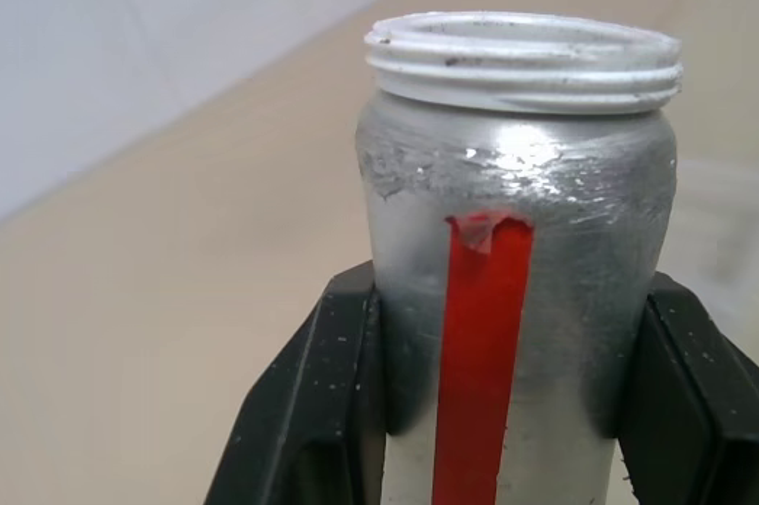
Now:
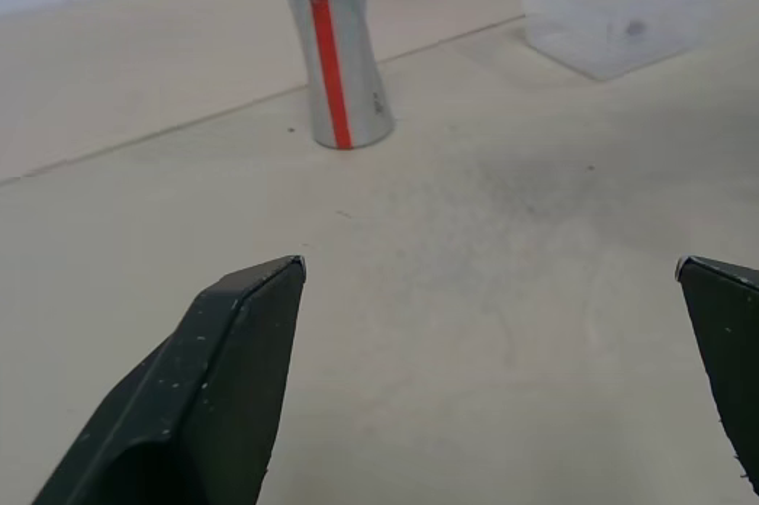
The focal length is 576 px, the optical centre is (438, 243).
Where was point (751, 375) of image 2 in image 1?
on the gripper
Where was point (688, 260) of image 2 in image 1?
on the gripper
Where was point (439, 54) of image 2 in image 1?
hidden
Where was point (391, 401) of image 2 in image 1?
out of view
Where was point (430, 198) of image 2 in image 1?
out of view
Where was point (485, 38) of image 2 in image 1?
hidden
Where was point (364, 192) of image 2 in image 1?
out of view
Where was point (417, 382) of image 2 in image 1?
out of view
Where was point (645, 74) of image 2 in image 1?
[730, 282]
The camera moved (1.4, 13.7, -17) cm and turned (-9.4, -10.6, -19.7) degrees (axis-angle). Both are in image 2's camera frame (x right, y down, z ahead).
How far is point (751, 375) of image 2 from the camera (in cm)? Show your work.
Match in image 1: it moves with the camera, so can't triangulate
Estimated depth ≈ 8.1 cm
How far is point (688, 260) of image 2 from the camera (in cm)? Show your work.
Match in image 1: it moves with the camera, so can't triangulate
Estimated depth ≈ 10.1 cm
